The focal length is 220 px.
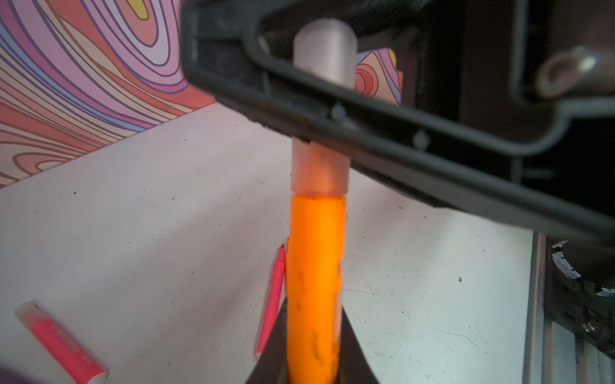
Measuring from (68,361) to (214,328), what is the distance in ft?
0.420

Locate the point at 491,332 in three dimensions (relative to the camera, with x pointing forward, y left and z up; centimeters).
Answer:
(25.0, -21.2, -15.6)

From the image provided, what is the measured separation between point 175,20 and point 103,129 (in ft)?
0.867

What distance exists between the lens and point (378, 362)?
0.226m

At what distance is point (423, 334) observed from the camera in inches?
9.65

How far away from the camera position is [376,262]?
0.298 metres

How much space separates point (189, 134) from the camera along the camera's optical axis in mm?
471

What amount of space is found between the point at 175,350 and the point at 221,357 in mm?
49

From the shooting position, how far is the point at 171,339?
0.229 meters

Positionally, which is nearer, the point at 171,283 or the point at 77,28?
the point at 171,283

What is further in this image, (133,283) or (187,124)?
(187,124)

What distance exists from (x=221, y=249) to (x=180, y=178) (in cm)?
16.8

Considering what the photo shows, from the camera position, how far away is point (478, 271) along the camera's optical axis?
29.8 centimetres

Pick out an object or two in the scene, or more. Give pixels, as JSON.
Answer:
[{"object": "cap", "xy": [319, 166]}, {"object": "orange pen", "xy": [314, 266]}]

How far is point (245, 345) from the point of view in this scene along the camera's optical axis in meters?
0.229

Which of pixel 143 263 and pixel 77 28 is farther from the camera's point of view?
pixel 77 28

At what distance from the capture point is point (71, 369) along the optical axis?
0.200m

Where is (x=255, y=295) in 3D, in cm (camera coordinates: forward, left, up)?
(26.2, 6.6, -12.2)
